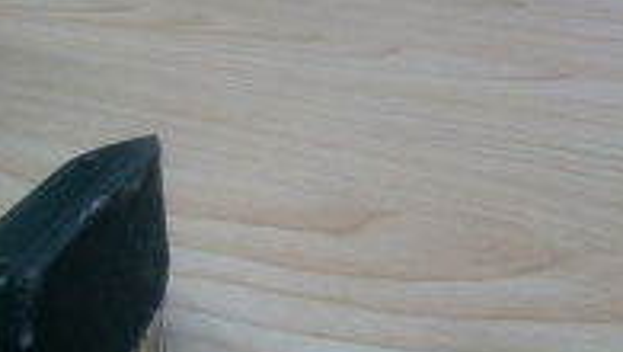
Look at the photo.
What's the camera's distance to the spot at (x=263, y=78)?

about 10.0 inches

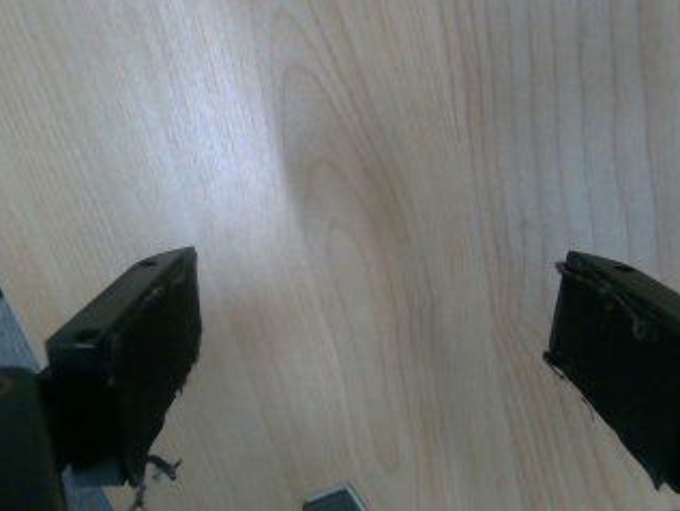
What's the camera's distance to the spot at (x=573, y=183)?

about 5.9 inches

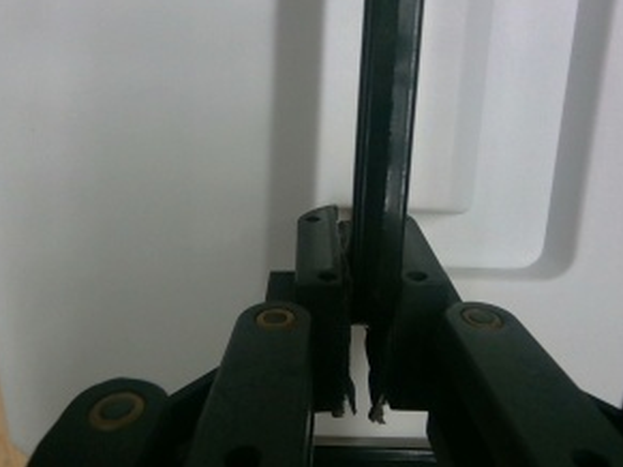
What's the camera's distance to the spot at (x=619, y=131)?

about 6.2 inches

